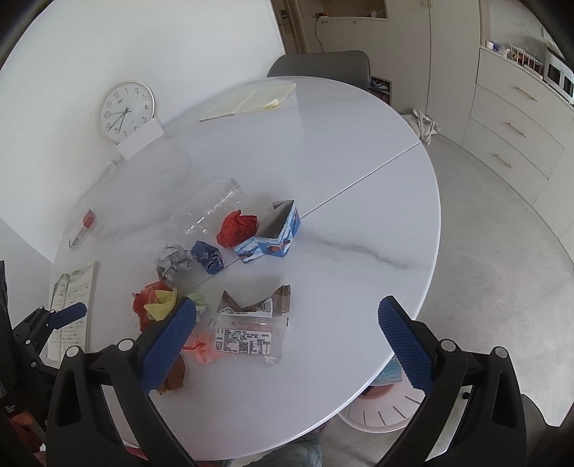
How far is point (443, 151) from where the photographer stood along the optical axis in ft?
4.380

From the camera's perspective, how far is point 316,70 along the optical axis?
69.6 cm

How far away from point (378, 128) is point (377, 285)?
0.357 meters

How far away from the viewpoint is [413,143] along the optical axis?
0.372 meters

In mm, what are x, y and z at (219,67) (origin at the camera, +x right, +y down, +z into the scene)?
(-282, -713, 698)

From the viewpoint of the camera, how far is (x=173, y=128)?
0.695 meters

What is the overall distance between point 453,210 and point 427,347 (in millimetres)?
1413

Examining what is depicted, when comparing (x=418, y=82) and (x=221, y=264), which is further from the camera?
(x=418, y=82)

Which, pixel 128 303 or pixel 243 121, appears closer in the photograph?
pixel 128 303

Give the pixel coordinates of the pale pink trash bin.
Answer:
(384,410)

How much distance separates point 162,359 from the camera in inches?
2.70

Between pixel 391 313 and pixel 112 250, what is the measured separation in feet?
1.810

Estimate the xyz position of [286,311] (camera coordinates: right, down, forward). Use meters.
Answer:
(0.001, 0.086, 0.245)

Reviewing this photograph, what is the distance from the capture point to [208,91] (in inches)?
29.64

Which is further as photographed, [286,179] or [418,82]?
[418,82]

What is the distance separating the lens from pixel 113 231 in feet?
1.442

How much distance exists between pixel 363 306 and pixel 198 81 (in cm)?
96.7

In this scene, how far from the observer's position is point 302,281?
0.276 metres

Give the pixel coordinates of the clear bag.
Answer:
(248, 330)
